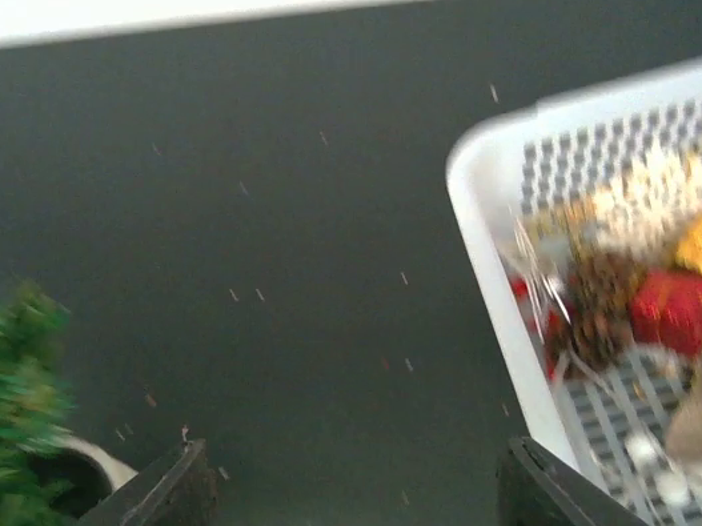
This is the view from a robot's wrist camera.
the spot at (580, 15) or the spot at (185, 306) nearer camera: spot at (185, 306)
the spot at (224, 421) camera depth (centimeters): 34.6
lens-to-spot at (662, 24) distance (centimeters): 46.4
